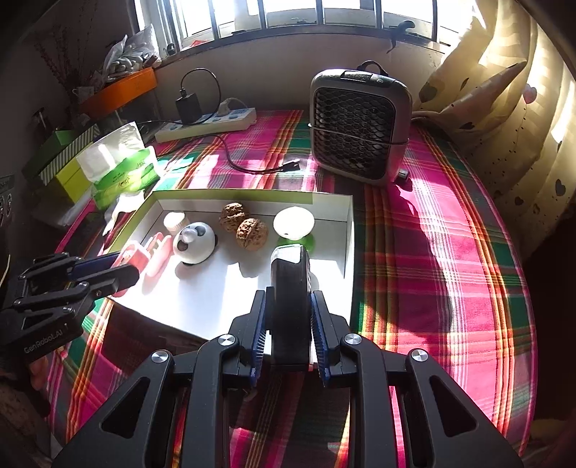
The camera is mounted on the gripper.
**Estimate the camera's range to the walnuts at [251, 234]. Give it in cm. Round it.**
I'd estimate 20 centimeters.

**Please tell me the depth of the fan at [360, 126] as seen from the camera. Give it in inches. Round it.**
Close to 8 inches.

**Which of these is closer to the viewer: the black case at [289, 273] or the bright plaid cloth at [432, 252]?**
The black case is closer.

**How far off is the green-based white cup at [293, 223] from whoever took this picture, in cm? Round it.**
I'd estimate 18 centimeters.

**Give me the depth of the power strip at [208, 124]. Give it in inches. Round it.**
The power strip at [208, 124] sits about 16 inches away.

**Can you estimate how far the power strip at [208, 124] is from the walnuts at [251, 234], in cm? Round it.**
They're about 35 centimeters apart.

